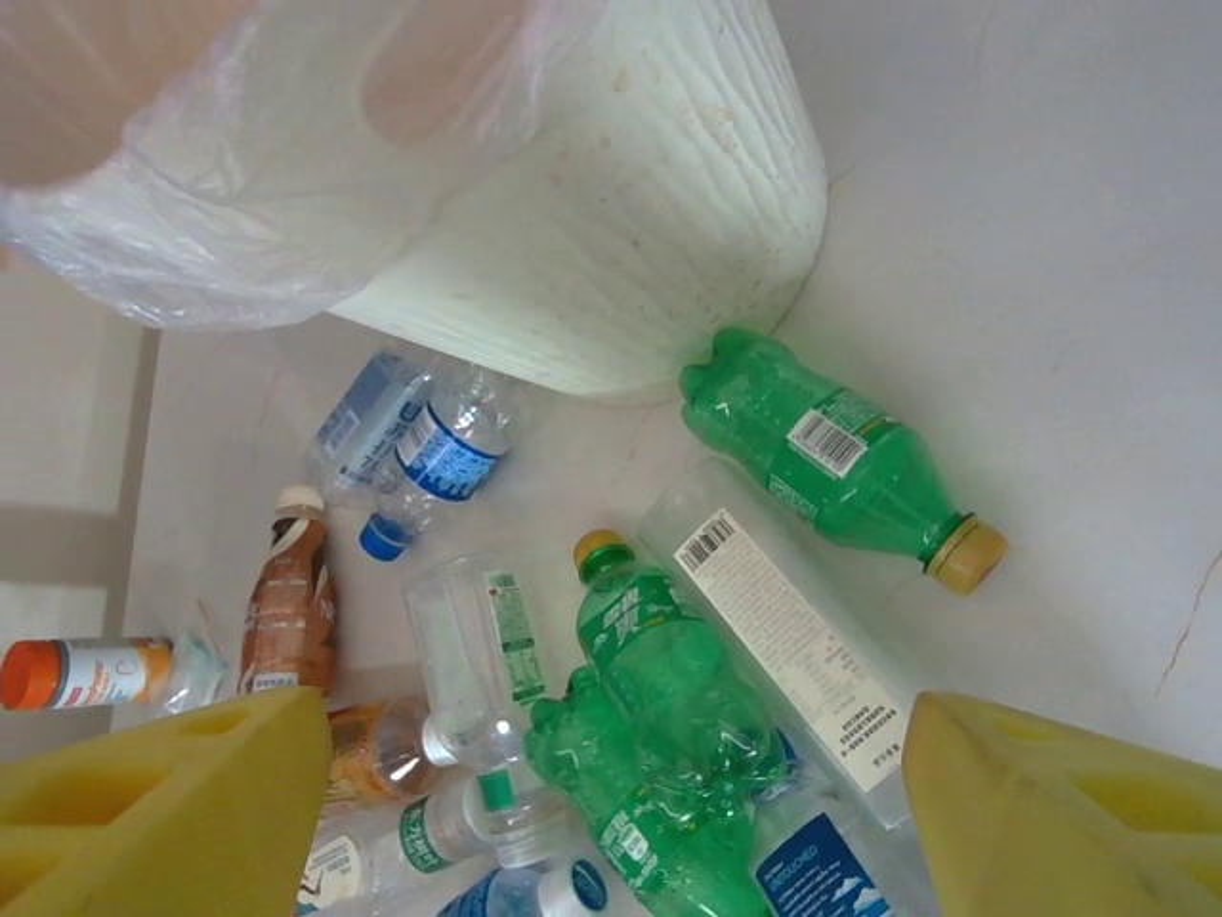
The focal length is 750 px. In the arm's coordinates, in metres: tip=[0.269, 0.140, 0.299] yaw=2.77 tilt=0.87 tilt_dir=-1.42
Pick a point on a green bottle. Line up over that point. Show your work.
Green bottle: at (837, 459)
Spot straight below the gripper: (945, 676)
Offset right in the image ≈ -0.025 m
Offset up in the image ≈ 0.090 m
Image right, in the arm's axes = (cos(yaw), sin(yaw)) = (cos(2.77), sin(2.77)) = (-0.932, 0.363)
Image up, in the arm's axes = (-sin(yaw), cos(yaw)) = (-0.363, -0.932)
Move = offset right × image right + offset up × image up = -0.025 × (-0.932, 0.363) + 0.090 × (-0.363, -0.932) = (-0.009, -0.093) m
New position = tip + move = (0.269, 0.140) + (-0.009, -0.093) = (0.260, 0.047) m
Length of the move = √((-0.009)² + (-0.093)²) = 0.093 m
Already lined up (within 0.02 m)? 0.093 ≥ 0.02, so no
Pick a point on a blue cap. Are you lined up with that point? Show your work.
Blue cap: at (384, 539)
Spot straight below the gripper: (945, 676)
Offset right in the image ≈ -0.325 m
Offset up in the image ≈ 0.082 m
Image right, in the arm's axes = (cos(yaw), sin(yaw)) = (cos(2.77), sin(2.77)) = (-0.932, 0.363)
Image up, in the arm's axes = (-sin(yaw), cos(yaw)) = (-0.363, -0.932)
Move = offset right × image right + offset up × image up = -0.325 × (-0.932, 0.363) + 0.082 × (-0.363, -0.932) = (0.273, -0.194) m
New position = tip + move = (0.269, 0.140) + (0.273, -0.194) = (0.542, -0.054) m
Length of the move = √(0.273² + (-0.194)²) = 0.335 m
Lined up (within 0.02 m)? 0.335 ≥ 0.02, so no
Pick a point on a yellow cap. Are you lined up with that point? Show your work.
Yellow cap: at (974, 549)
Spot straight below the gripper: (945, 676)
Offset right in the image ≈ 0.021 m
Offset up in the image ≈ 0.050 m
Image right, in the arm's axes = (cos(yaw), sin(yaw)) = (cos(2.77), sin(2.77)) = (-0.932, 0.363)
Image up, in the arm's axes = (-sin(yaw), cos(yaw)) = (-0.363, -0.932)
Move = offset right × image right + offset up × image up = 0.021 × (-0.932, 0.363) + 0.050 × (-0.363, -0.932) = (-0.038, -0.039) m
New position = tip + move = (0.269, 0.140) + (-0.038, -0.039) = (0.231, 0.101) m
Length of the move = √((-0.038)² + (-0.039)²) = 0.054 m
Lined up (within 0.02 m)? 0.054 ≥ 0.02, so no
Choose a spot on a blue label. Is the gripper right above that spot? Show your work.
Blue label: at (447, 467)
Spot straight below the gripper: (945, 676)
Offset right in the image ≈ -0.259 m
Offset up in the image ≈ 0.118 m
Image right, in the arm's axes = (cos(yaw), sin(yaw)) = (cos(2.77), sin(2.77)) = (-0.932, 0.363)
Image up, in the arm's axes = (-sin(yaw), cos(yaw)) = (-0.363, -0.932)
Move = offset right × image right + offset up × image up = -0.259 × (-0.932, 0.363) + 0.118 × (-0.363, -0.932) = (0.199, -0.204) m
New position = tip + move = (0.269, 0.140) + (0.199, -0.204) = (0.468, -0.064) m
Length of the move = √(0.199² + (-0.204)²) = 0.285 m
Lined up (within 0.02 m)? 0.285 ≥ 0.02, so no
